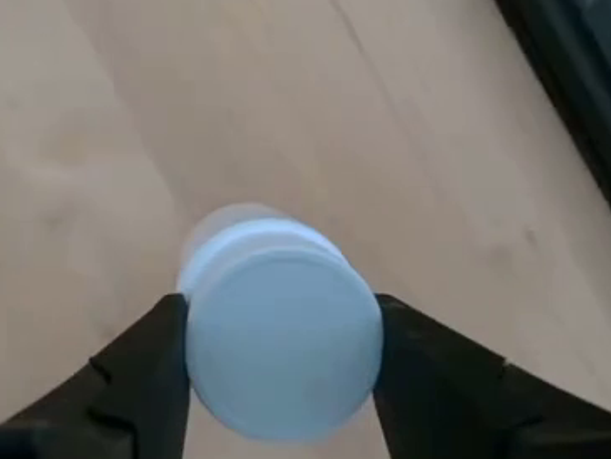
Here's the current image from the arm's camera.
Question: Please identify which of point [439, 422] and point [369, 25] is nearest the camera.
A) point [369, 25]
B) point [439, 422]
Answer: B

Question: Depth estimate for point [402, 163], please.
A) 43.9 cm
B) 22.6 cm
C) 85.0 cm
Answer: B

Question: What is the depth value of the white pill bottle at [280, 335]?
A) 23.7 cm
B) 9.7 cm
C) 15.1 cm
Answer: B

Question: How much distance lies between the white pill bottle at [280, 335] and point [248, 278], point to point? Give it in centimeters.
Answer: 1.2 cm.

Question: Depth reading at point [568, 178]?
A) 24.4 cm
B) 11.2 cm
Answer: A

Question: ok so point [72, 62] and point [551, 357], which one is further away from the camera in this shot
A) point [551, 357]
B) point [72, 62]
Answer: A

